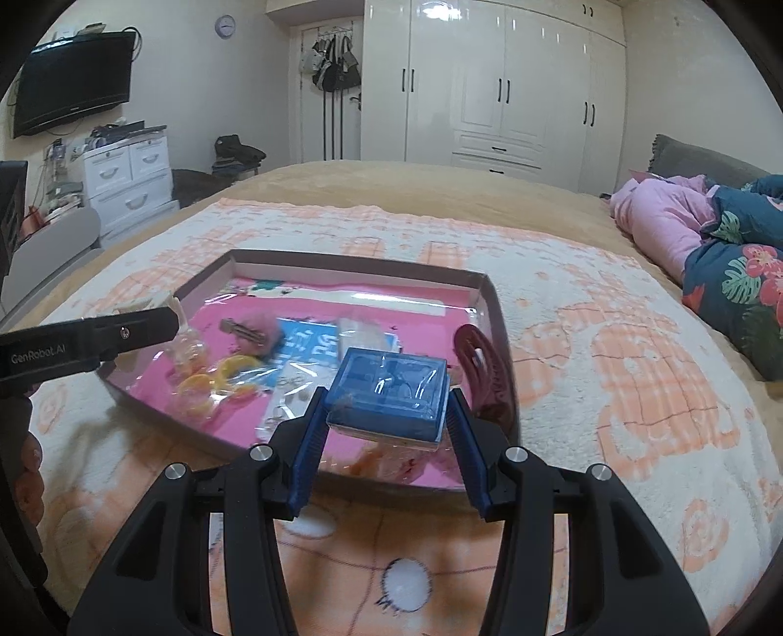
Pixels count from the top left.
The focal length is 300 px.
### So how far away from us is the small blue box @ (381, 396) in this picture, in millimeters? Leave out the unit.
101

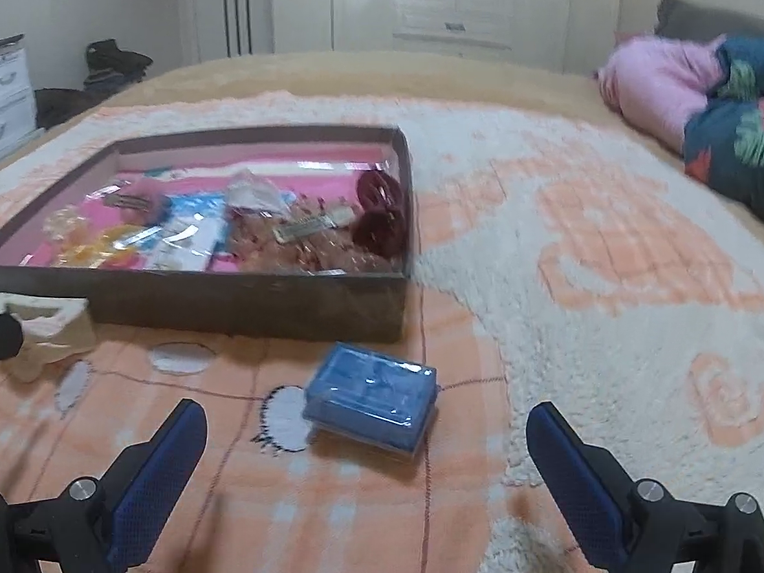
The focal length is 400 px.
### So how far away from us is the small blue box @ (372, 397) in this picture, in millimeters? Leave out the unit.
131

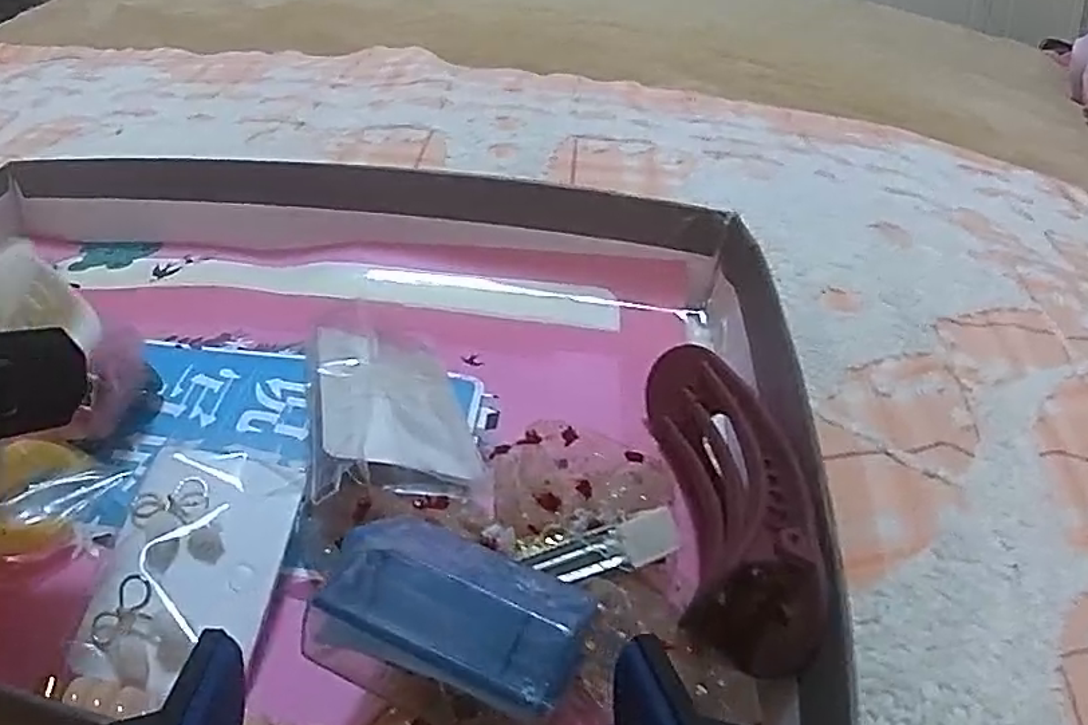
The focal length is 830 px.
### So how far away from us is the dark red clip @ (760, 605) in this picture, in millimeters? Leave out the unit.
146

